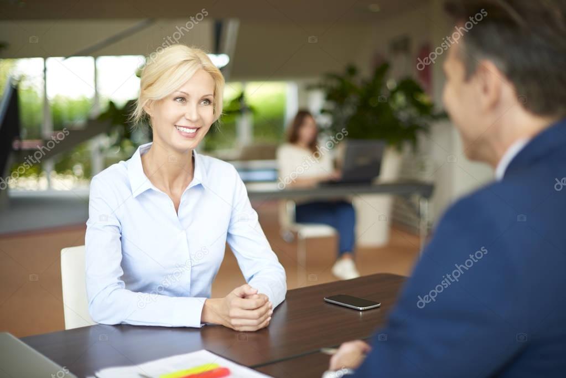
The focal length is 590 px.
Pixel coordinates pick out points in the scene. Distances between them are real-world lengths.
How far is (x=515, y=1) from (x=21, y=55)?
7.24 metres

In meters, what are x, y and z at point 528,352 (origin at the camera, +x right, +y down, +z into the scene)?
(0.29, 0.20, 0.71)

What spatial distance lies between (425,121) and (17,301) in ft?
14.6

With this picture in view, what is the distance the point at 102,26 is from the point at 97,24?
0.20 feet

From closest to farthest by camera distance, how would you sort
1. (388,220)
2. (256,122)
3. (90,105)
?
1. (388,220)
2. (90,105)
3. (256,122)

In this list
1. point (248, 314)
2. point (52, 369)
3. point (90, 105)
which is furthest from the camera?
point (90, 105)

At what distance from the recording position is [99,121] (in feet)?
20.8

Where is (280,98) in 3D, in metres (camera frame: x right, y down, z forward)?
(-0.06, -1.94, 12.67)

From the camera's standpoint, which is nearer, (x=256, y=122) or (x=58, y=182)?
(x=58, y=182)

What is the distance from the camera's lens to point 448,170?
6434 millimetres

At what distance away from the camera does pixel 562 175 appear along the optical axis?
73 cm

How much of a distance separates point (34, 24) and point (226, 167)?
530cm

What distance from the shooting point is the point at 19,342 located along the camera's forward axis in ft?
4.21

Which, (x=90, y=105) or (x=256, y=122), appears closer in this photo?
(x=90, y=105)

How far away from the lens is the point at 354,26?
9.37 m

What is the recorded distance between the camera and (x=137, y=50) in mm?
6824

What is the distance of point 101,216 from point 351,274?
10.9 feet

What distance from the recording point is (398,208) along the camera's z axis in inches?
304

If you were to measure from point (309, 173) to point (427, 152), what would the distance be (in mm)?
2424

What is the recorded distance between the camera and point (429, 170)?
6.75 metres

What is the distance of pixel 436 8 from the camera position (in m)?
6.36

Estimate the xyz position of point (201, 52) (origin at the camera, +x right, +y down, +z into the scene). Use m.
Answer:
(-0.25, -0.42, 1.83)

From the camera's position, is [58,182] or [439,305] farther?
[58,182]
